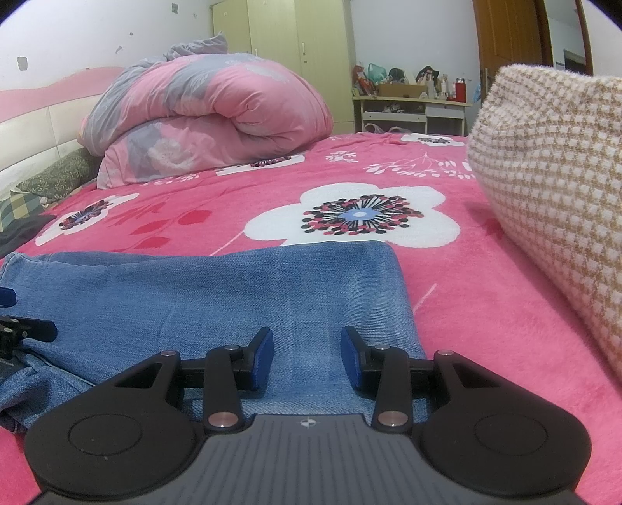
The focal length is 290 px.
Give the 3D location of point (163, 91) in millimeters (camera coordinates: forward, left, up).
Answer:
(568, 371, 443)

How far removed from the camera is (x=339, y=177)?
466mm

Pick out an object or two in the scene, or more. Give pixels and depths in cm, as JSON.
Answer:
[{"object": "desk", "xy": [412, 111], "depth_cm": 175.7}, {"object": "pale wardrobe", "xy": [284, 47], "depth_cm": 165.0}]

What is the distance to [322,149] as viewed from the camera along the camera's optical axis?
0.733 metres

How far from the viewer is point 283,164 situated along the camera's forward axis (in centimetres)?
60.9

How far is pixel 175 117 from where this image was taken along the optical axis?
624 millimetres

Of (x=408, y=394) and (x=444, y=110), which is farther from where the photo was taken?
(x=444, y=110)

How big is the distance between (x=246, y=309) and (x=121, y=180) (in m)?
0.782

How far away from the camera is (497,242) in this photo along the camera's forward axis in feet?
0.825

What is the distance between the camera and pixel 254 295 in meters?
0.180

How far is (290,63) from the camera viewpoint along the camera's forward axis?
1.713m

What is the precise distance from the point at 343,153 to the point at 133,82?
684mm

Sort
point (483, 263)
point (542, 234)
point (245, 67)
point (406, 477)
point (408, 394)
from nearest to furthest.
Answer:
1. point (406, 477)
2. point (408, 394)
3. point (542, 234)
4. point (483, 263)
5. point (245, 67)

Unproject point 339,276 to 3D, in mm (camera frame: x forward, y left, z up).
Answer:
(186, -19, -7)

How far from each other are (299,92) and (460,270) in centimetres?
65.2

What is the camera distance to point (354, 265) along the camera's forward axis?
0.192 m

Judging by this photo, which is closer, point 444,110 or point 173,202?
point 173,202

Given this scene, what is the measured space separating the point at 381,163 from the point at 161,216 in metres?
0.416
